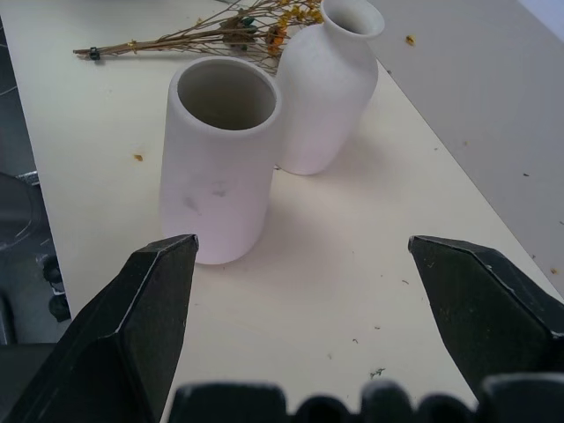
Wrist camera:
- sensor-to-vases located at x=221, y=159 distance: 17.3 centimetres.
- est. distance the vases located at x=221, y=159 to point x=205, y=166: 1.0 centimetres.
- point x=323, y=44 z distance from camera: 24.4 centimetres.
